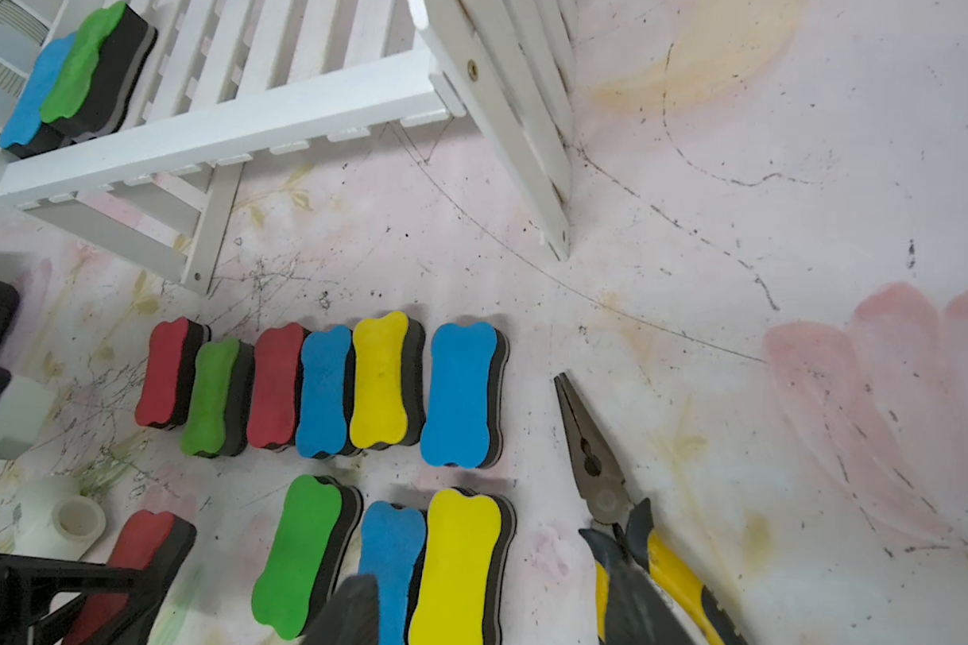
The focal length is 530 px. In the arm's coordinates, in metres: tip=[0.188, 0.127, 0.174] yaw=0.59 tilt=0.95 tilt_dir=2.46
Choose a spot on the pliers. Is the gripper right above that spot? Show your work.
Pliers: pixel (623, 539)
Going straight down, the gripper lands at: (633, 578)
Error right in the picture: about -0.001 m
Error up in the picture: about 0.014 m
Picture right, in the arm's axes = (cos(yaw), sin(yaw)) = (cos(0.59), sin(0.59)) = (0.831, 0.556)
Picture up, in the arm's axes = (-sin(yaw), cos(yaw)) = (-0.556, 0.831)
Move = error right * picture right + error up * picture up = -0.001 * (0.831, 0.556) + 0.014 * (-0.556, 0.831) = (-0.009, 0.011) m
Goal = tip + move = (0.188, 0.127) + (-0.009, 0.011) = (0.179, 0.138) m
Length of the move = sqrt((-0.009)^2 + 0.011^2) = 0.014 m
Lined up (within 0.02 m)? 0.014 < 0.02, so yes
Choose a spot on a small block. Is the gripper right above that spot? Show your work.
Small block: pixel (321, 510)
Going straight down, the gripper lands at: (633, 578)
Error right in the picture: about -0.158 m
Error up in the picture: about 0.028 m
Picture right, in the arm's axes = (cos(yaw), sin(yaw)) = (cos(0.59), sin(0.59)) = (0.831, 0.556)
Picture up, in the arm's axes = (-sin(yaw), cos(yaw)) = (-0.556, 0.831)
Move = error right * picture right + error up * picture up = -0.158 * (0.831, 0.556) + 0.028 * (-0.556, 0.831) = (-0.147, -0.065) m
Goal = tip + move = (0.188, 0.127) + (-0.147, -0.065) = (0.041, 0.062) m
Length of the move = sqrt((-0.147)^2 + (-0.065)^2) = 0.161 m
Lined up (within 0.02 m)? 0.161 >= 0.02, so no
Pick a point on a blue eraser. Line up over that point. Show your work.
Blue eraser: pixel (390, 527)
Going straight down, the gripper lands at: (633, 578)
Error right in the picture: about -0.114 m
Error up in the picture: about 0.020 m
Picture right, in the arm's axes = (cos(yaw), sin(yaw)) = (cos(0.59), sin(0.59)) = (0.831, 0.556)
Picture up, in the arm's axes = (-sin(yaw), cos(yaw)) = (-0.556, 0.831)
Move = error right * picture right + error up * picture up = -0.114 * (0.831, 0.556) + 0.020 * (-0.556, 0.831) = (-0.106, -0.047) m
Goal = tip + move = (0.188, 0.127) + (-0.106, -0.047) = (0.082, 0.080) m
Length of the move = sqrt((-0.106)^2 + (-0.047)^2) = 0.116 m
Lined up before the move (within 0.02 m)? 0.116 >= 0.02, so no
